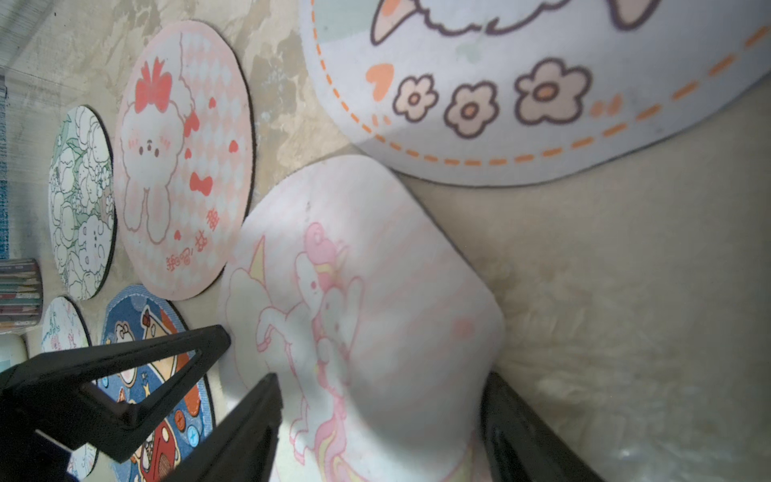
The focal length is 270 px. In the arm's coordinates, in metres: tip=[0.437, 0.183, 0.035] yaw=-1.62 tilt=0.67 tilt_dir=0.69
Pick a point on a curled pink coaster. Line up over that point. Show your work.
Curled pink coaster: at (357, 308)
Going straight down, the gripper lands at: (387, 387)
Error right in the image ≈ -0.015 m
Error up in the image ≈ 0.024 m
Image right, in the arm's axes = (cos(yaw), sin(yaw)) = (cos(-1.62), sin(-1.62)) = (-0.049, -0.999)
Image up, in the arm's axes = (-sin(yaw), cos(yaw)) = (0.999, -0.049)
Move = error right × image right + error up × image up = -0.015 × (-0.049, -0.999) + 0.024 × (0.999, -0.049) = (0.025, 0.014) m
Goal = tip + move = (0.437, 0.183) + (0.025, 0.014) = (0.462, 0.197) m
Length of the move = √(0.025² + 0.014²) = 0.029 m
Already lined up (within 0.02 m)? 0.029 ≥ 0.02, so no
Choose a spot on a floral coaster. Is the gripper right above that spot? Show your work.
Floral coaster: at (81, 211)
Going straight down, the gripper lands at: (387, 387)
Error right in the image ≈ -0.350 m
Error up in the image ≈ 0.077 m
Image right, in the arm's axes = (cos(yaw), sin(yaw)) = (cos(-1.62), sin(-1.62)) = (-0.049, -0.999)
Image up, in the arm's axes = (-sin(yaw), cos(yaw)) = (0.999, -0.049)
Move = error right × image right + error up × image up = -0.350 × (-0.049, -0.999) + 0.077 × (0.999, -0.049) = (0.094, 0.346) m
Goal = tip + move = (0.437, 0.183) + (0.094, 0.346) = (0.531, 0.529) m
Length of the move = √(0.094² + 0.346²) = 0.359 m
Lined up (within 0.02 m)? 0.359 ≥ 0.02, so no
